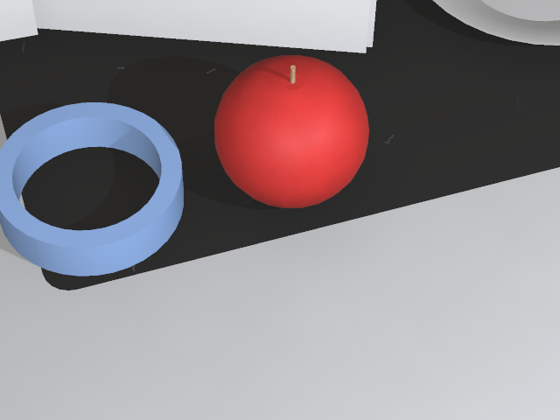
camera depth of pixel 455,105: 0.754 m.
Euclidean distance pixel 200,247 to pixel 332,54: 0.156 m.
Distance (pixel 289,216, pixel 159,199): 0.070 m.
farther from camera (pixel 332,54 vs pixel 512,395): Pixel 332,54.
estimated depth of pixel 200,247: 0.690 m.
camera range to pixel 159,199: 0.679 m.
